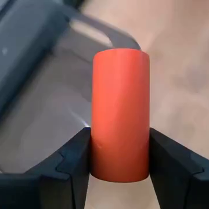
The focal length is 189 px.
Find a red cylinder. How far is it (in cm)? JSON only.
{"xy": [119, 110], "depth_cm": 8.7}
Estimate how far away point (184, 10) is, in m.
0.238
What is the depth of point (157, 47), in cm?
23.2
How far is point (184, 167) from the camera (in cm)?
6.3
